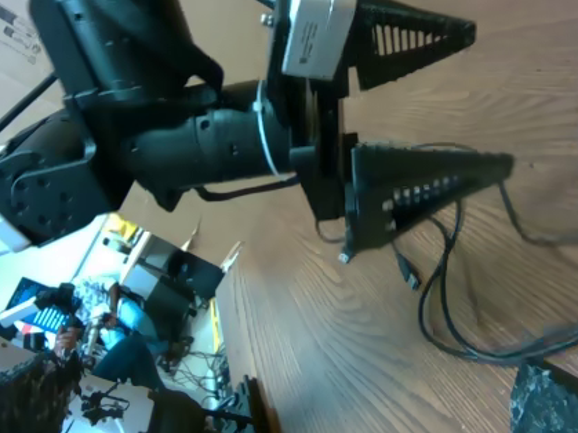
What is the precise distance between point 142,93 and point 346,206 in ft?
0.393

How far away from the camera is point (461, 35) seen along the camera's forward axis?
0.259m

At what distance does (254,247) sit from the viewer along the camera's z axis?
0.967 metres

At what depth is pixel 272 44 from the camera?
18.8cm

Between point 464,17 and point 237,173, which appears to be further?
point 464,17

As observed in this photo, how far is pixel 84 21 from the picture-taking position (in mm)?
213

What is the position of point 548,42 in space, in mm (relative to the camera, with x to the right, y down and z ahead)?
(276, -186, 467)

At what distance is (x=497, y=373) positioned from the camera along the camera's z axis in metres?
0.337

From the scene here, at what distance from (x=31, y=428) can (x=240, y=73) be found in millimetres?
945

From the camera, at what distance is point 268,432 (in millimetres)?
561

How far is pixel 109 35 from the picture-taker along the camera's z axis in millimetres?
215

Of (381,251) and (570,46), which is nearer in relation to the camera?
(570,46)

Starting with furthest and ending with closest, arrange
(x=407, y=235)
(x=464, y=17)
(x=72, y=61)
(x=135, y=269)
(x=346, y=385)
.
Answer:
1. (x=135, y=269)
2. (x=464, y=17)
3. (x=407, y=235)
4. (x=346, y=385)
5. (x=72, y=61)

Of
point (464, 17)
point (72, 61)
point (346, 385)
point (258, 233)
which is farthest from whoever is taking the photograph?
point (258, 233)

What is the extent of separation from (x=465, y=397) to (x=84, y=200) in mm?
312

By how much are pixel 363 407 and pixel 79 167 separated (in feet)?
1.145

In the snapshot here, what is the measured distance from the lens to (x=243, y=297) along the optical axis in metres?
0.880

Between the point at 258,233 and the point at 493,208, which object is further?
the point at 258,233

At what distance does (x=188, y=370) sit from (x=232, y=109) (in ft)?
10.956

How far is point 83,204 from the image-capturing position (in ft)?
0.851

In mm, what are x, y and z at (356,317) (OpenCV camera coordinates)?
(79, 119, 525)

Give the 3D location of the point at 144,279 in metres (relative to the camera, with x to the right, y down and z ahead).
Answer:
(-1.189, 0.516, 3.708)

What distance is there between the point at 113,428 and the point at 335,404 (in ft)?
0.735
